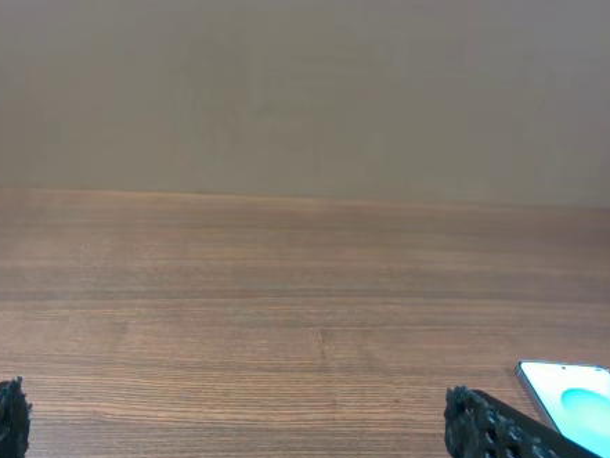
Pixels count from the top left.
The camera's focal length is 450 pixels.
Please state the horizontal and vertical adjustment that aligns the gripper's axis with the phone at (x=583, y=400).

Shift 24.6 centimeters to the right and 16.9 centimeters down.

